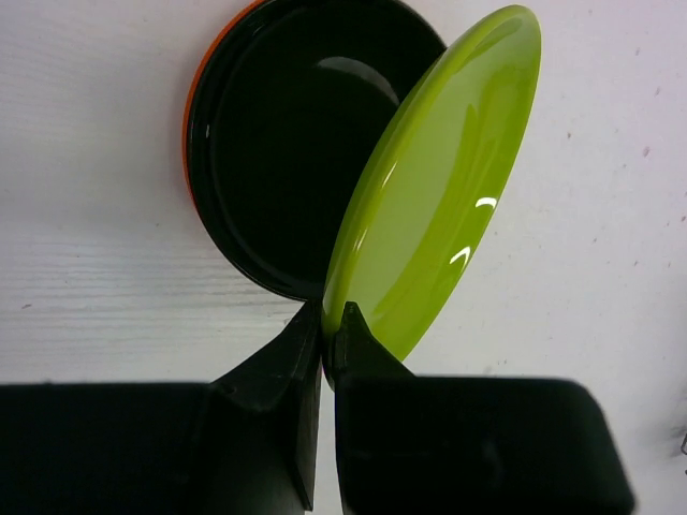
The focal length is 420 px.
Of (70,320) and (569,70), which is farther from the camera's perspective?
(569,70)

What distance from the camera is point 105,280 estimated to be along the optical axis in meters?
0.197

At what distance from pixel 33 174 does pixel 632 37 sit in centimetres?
37.3

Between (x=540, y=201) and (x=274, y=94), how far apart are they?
21.2cm

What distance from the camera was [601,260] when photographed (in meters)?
0.361

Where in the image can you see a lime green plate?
(440, 181)

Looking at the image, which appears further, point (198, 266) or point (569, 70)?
point (569, 70)

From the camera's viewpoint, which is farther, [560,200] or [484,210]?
[560,200]

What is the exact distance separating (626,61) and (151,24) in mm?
311

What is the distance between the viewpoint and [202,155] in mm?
180

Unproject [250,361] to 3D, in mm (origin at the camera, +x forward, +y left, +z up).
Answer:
(91, 21, -21)

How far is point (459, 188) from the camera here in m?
0.200

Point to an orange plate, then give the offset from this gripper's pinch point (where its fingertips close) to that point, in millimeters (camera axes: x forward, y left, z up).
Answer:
[190, 97], offset (30, 61, 88)

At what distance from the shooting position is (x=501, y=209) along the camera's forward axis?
0.291 metres

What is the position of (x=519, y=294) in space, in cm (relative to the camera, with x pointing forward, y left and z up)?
(32.8, -13.5, -2.5)

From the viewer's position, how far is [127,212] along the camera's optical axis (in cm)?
19.2

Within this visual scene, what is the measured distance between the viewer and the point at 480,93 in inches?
6.89

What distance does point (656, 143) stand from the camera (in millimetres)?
342

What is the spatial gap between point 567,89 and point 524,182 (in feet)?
0.222
